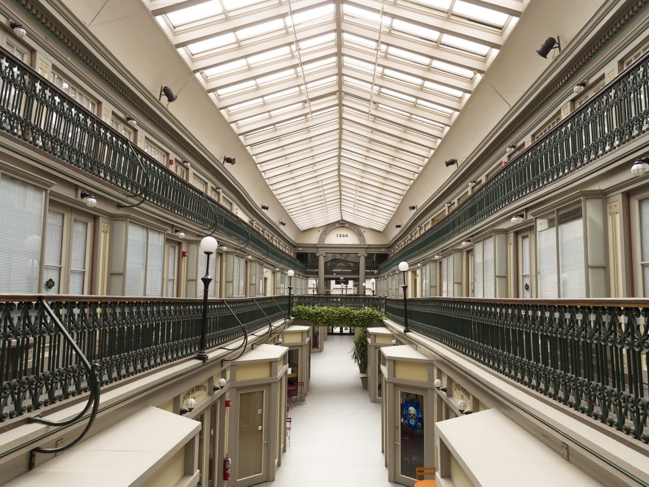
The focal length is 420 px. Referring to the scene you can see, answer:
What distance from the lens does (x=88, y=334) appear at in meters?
4.87

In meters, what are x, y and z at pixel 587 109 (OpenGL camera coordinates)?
(4.69, 2.39, -7.34)

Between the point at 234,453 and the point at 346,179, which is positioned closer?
the point at 234,453

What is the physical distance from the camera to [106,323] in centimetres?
512

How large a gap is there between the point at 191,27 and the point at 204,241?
19.8ft

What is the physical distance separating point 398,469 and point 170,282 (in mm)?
8311

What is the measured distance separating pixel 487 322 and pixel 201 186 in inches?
482

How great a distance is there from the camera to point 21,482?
3.53 m

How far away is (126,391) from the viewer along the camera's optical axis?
5.09 m

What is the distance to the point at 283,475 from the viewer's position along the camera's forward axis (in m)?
12.1

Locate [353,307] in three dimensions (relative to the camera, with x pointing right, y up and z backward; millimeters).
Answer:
(1641, -3551, -23300)

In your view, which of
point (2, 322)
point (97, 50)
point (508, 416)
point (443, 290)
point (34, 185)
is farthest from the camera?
point (443, 290)

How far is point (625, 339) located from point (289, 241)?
35304mm

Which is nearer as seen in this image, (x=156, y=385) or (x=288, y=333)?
(x=156, y=385)

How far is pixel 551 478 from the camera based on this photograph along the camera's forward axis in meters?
3.65

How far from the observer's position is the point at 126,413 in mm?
5380

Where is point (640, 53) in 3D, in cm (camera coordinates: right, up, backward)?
(518, 311, -675)

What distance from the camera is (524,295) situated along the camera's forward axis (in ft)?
34.4

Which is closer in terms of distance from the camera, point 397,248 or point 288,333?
point 288,333

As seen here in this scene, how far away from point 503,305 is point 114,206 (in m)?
7.75

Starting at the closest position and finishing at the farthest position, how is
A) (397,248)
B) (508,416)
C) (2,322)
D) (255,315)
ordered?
(2,322) < (508,416) < (255,315) < (397,248)

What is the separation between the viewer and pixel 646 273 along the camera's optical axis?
20.5 feet

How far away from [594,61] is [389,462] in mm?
10849
